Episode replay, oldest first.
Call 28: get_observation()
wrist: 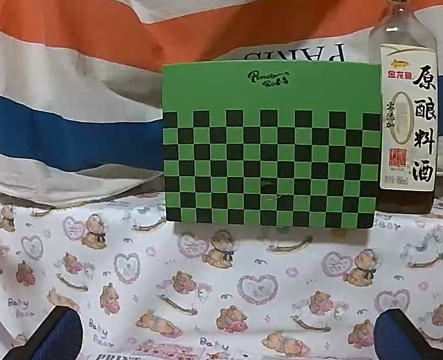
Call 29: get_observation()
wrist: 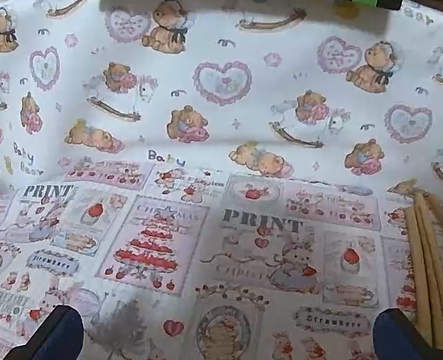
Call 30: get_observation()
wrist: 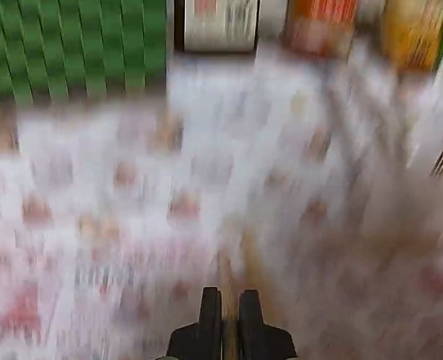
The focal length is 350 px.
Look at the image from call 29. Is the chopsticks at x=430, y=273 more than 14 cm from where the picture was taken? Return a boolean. true
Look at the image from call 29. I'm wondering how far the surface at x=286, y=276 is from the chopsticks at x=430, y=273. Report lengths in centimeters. 9.9 cm
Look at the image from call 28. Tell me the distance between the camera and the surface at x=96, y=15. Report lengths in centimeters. 31.2 cm
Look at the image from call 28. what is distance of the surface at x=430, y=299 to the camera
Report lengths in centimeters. 27.7 cm
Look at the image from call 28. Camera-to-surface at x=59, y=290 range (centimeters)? 35.3 cm
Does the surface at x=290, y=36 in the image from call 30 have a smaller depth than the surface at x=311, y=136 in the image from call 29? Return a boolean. false
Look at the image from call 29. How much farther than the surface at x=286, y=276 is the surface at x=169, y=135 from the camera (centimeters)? 5.4 cm
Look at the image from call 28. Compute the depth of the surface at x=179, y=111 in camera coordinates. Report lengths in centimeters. 27.2 cm
